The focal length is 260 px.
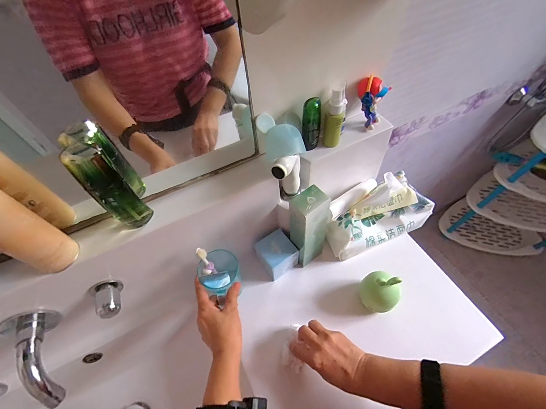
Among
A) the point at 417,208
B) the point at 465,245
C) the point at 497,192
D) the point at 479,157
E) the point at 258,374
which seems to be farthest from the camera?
the point at 465,245

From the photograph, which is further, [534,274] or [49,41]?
[534,274]

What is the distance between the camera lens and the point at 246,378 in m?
0.440

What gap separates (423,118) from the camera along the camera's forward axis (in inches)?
26.65

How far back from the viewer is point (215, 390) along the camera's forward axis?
333 millimetres

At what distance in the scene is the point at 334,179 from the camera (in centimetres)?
57.8

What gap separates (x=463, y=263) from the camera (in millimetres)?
1335

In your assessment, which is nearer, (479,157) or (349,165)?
(349,165)

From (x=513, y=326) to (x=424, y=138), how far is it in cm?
105.5

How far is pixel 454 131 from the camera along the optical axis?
858 mm

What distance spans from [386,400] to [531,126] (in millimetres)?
1122

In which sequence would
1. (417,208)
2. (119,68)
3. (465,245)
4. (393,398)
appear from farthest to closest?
1. (465,245)
2. (119,68)
3. (417,208)
4. (393,398)

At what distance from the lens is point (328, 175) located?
0.578 metres

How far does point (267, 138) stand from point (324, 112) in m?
0.106

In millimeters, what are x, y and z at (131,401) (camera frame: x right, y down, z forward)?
(-291, 404, 537)

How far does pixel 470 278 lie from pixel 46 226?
1.599 metres

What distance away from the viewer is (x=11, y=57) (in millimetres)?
1480

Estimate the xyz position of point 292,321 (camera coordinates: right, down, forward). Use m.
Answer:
(0.039, 0.228, 0.511)

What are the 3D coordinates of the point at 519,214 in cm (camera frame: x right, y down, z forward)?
(117.5, 4.8, 124.8)

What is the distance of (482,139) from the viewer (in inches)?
40.59

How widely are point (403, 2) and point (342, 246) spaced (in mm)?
399

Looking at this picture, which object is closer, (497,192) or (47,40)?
(47,40)

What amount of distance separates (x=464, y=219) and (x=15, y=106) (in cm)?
268.1
